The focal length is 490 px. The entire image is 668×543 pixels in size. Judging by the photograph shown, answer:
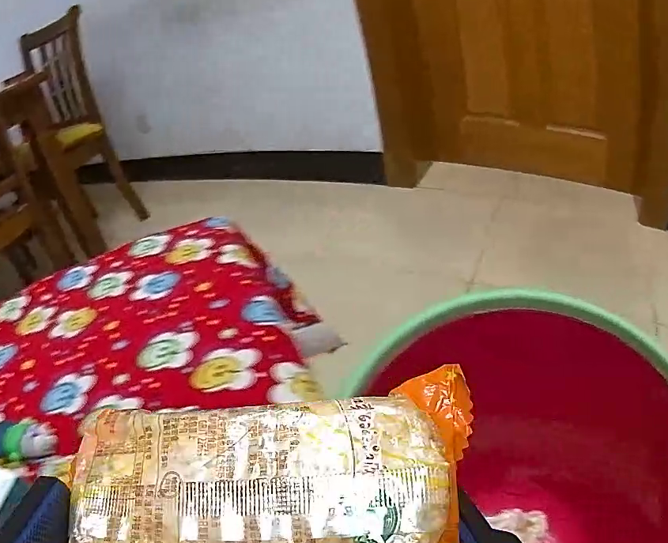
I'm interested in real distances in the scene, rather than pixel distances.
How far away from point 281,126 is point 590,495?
1.66 m

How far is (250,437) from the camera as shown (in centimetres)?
10.0

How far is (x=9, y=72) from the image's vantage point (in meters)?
2.15

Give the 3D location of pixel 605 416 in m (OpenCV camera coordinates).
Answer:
(0.205, 0.096, 0.310)

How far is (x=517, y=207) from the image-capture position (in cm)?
148.8

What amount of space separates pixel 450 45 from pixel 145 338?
1.59 m

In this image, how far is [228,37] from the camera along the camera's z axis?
5.340 ft

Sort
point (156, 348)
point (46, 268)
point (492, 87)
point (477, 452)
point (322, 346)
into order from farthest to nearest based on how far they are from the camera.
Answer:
point (46, 268)
point (492, 87)
point (322, 346)
point (477, 452)
point (156, 348)

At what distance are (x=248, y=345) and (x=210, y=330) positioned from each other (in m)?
0.04

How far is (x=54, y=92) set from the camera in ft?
5.33

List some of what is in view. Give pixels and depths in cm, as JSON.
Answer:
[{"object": "snack packet", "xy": [262, 495], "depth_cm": 9.0}]

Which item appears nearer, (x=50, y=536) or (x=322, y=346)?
(x=50, y=536)

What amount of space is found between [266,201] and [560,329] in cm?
155.1

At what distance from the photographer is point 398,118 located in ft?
5.13

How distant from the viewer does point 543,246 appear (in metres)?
1.30

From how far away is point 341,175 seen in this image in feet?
5.88

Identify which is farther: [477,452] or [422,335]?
[477,452]

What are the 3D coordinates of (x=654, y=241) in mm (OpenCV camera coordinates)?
(978, -131, 1256)
